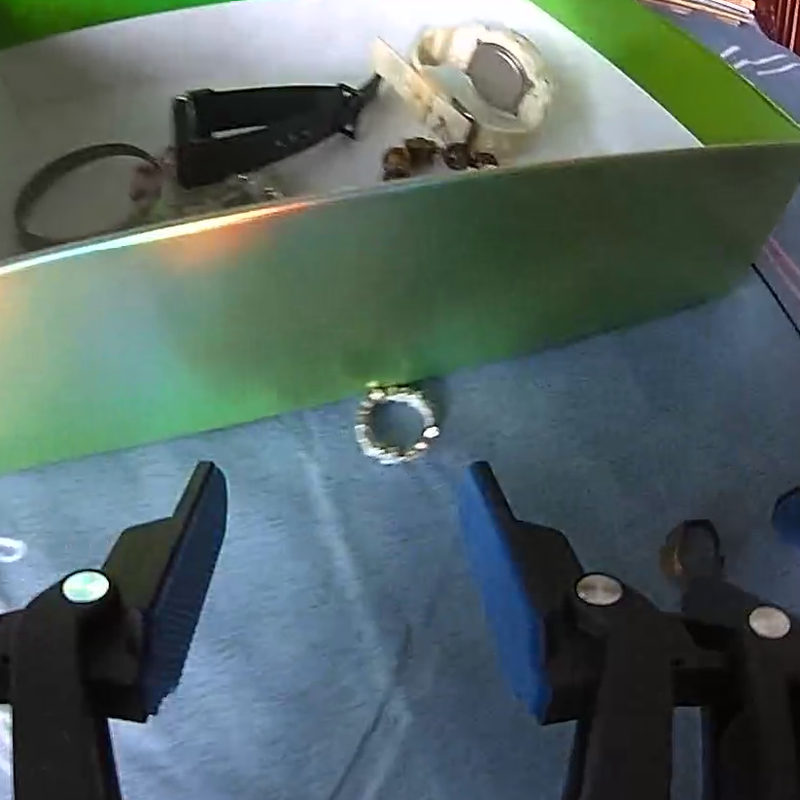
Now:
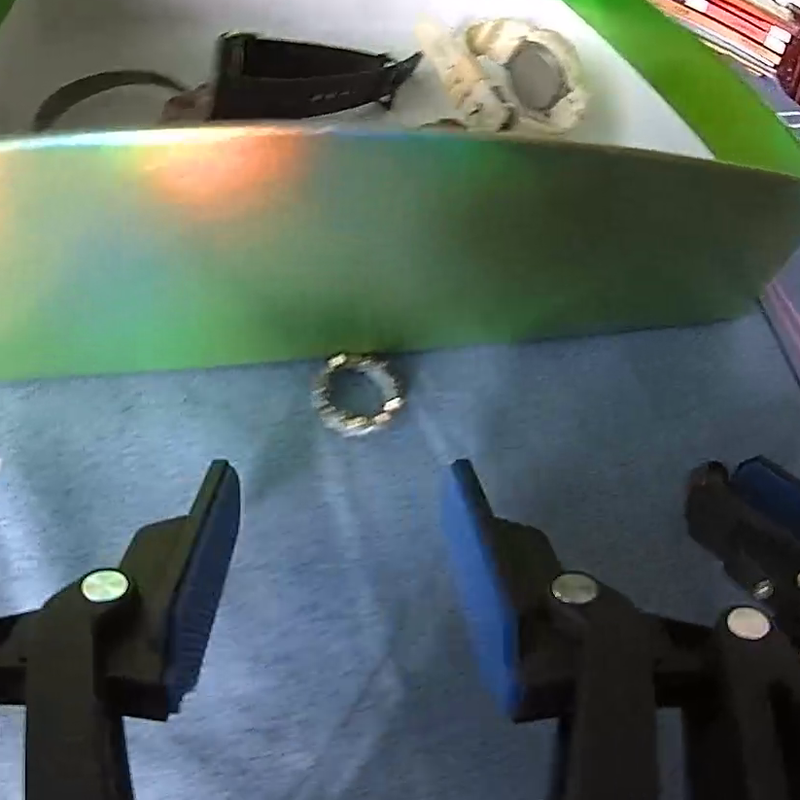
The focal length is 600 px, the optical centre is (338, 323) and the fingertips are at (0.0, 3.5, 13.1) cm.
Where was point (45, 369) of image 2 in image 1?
[56, 454]
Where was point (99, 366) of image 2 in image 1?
[107, 444]
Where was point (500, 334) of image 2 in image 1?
[498, 351]
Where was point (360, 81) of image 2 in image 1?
[319, 118]
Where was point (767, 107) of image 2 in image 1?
[738, 70]
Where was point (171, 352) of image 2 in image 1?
[173, 421]
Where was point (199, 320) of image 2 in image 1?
[195, 389]
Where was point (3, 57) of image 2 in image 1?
out of view
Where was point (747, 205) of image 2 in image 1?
[728, 179]
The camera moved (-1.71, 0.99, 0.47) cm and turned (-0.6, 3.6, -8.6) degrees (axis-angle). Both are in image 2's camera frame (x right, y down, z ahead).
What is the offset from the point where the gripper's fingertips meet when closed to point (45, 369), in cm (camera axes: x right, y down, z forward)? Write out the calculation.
In image 1: (56, 454)
Lens distortion: too large to triangulate
Depth by eye ≈ 13.5 cm
Right of the camera ≈ -7.2 cm
Down from the camera ≈ 1.1 cm
From the fingertips = (right, down, depth) - fingertips = (-7.2, 1.1, 13.5) - (0.0, 3.5, 13.1) = (-7.2, -2.4, 0.4) cm
Would closing now pinch that exact spot? no
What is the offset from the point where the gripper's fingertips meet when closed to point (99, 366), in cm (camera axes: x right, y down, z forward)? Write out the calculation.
In image 1: (107, 444)
Lens distortion: too large to triangulate
Depth by eye ≈ 13.9 cm
Right of the camera ≈ -5.9 cm
Down from the camera ≈ 1.1 cm
From the fingertips = (right, down, depth) - fingertips = (-5.9, 1.1, 13.9) - (0.0, 3.5, 13.1) = (-5.9, -2.4, 0.8) cm
Would closing now pinch that exact spot? no
